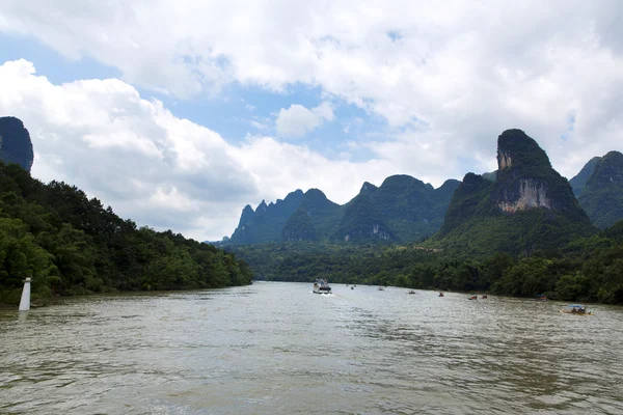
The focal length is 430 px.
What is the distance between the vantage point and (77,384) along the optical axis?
41.1ft

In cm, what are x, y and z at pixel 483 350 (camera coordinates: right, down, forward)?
(870, 723, 2169)

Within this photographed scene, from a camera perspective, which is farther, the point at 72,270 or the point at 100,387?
the point at 72,270

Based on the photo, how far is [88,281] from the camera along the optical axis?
201ft

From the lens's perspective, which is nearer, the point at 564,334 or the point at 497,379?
the point at 497,379

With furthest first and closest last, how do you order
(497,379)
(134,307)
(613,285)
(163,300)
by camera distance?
(613,285), (163,300), (134,307), (497,379)

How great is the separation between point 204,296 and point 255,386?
59.1 m

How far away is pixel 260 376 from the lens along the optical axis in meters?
14.6

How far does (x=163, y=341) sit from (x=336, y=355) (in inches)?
344

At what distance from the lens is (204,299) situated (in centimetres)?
6044

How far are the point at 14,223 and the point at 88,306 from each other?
40.6 feet

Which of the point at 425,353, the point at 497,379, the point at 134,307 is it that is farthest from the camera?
the point at 134,307

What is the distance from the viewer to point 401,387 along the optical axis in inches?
531

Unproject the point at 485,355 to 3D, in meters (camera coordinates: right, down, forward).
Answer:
(8.17, 6.95, 20.12)

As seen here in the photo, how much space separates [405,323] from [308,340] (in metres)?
14.3

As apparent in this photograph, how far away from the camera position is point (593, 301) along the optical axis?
75000mm

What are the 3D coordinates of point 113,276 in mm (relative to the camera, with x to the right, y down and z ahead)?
(-34844, 12163, 75438)

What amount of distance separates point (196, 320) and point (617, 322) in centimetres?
3841

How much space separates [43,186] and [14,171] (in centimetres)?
497

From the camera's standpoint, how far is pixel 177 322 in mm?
30109

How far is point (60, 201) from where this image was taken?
253 ft

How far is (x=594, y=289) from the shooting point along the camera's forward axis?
73562mm

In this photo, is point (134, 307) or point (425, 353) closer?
point (425, 353)
